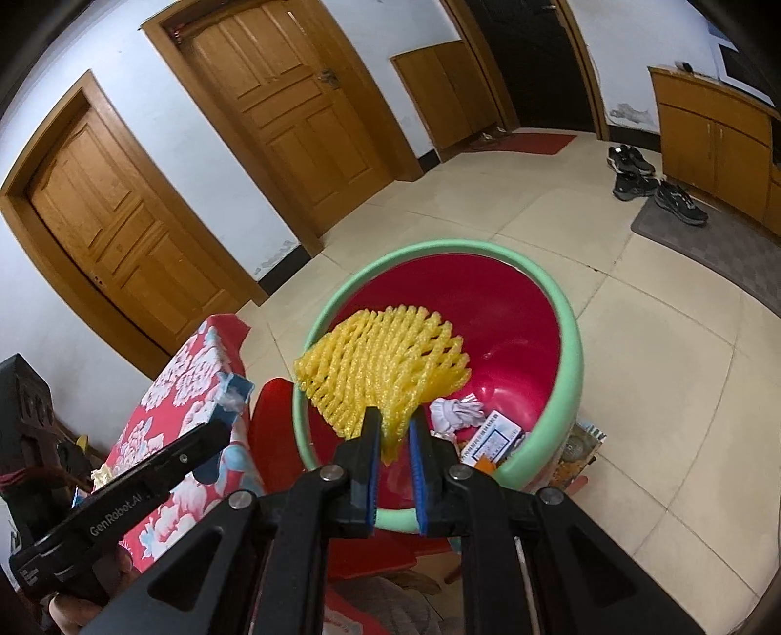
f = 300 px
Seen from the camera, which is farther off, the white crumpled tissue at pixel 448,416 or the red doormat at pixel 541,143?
Probably the red doormat.
